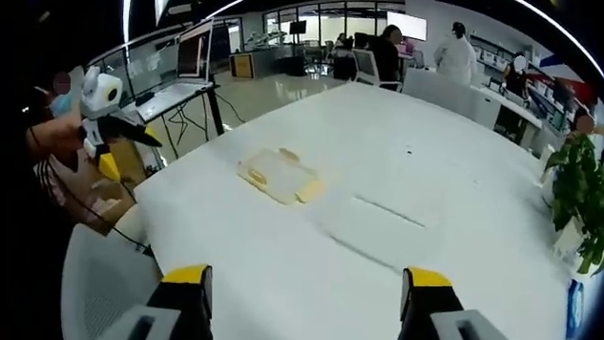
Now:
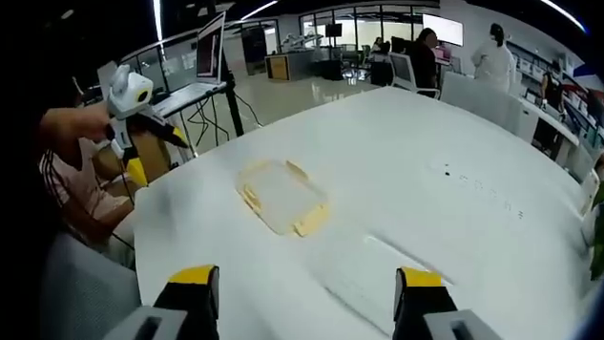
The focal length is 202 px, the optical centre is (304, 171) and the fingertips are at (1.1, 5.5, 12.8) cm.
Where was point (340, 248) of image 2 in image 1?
[336, 209]
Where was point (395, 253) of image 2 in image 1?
[379, 210]
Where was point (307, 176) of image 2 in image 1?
[299, 159]
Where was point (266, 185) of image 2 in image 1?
[266, 169]
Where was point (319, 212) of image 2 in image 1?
[314, 184]
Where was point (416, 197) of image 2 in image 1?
[390, 170]
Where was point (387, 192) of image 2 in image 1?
[366, 168]
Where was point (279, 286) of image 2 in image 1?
[294, 242]
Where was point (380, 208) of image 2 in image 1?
[362, 179]
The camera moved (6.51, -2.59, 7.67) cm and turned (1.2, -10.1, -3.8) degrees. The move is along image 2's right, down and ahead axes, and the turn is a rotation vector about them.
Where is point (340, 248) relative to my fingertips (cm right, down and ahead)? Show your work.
Match in image 1: (336, 209)
Lens distortion: small
Corrected for the turn = (336, 209) rotated by (-1.2, 10.1, 3.8) degrees = (371, 219)
Parallax in x = 371 - 340 = 31 px
Pixels from centre = 371 - 304 = 67 px
Depth = (focal length · move right - pixels from centre · move ahead) / parallax = (202 · 6.51 - 67 · 7.67) / 31 = (1315.02 - 513.89) / 31 = 801.13 / 31 = 25.8 cm
Right of the camera ≈ 4.9 cm
Down from the camera ≈ 10.5 cm
Offset = (right, down, depth) - fingertips = (4.9, 10.5, 25.8) - (1.1, 5.5, 12.8) = (3.8, 5.0, 13.0) cm
Between the fingers? no
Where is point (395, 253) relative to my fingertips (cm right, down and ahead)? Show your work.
Match in image 1: (379, 210)
Lens distortion: too large to triangulate
Estimated depth ≈ 23.9 cm
Right of the camera ≈ 12.4 cm
Down from the camera ≈ 11.1 cm
Offset = (right, down, depth) - fingertips = (12.4, 11.1, 23.9) - (1.1, 5.5, 12.8) = (11.3, 5.6, 11.1) cm
Between the fingers? no
